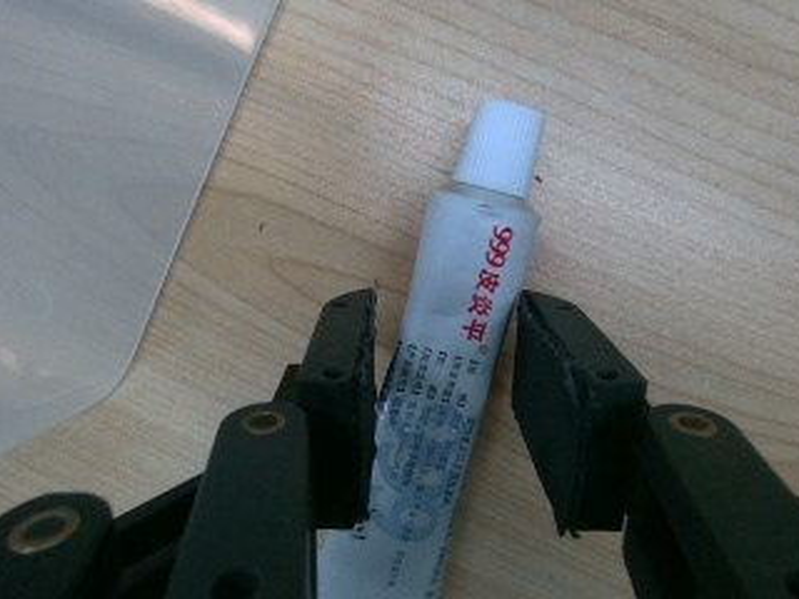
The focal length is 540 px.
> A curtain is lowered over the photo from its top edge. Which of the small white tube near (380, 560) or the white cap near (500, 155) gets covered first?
the white cap
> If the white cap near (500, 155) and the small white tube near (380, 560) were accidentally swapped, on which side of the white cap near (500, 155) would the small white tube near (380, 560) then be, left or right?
right
